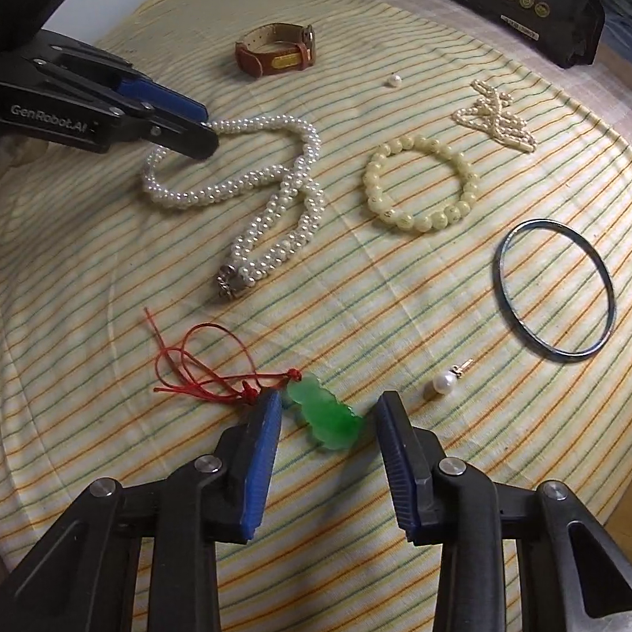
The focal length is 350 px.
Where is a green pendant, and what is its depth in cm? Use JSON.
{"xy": [332, 420], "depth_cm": 11.5}
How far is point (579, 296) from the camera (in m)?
0.127
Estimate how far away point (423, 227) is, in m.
0.141
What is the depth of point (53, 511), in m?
0.100
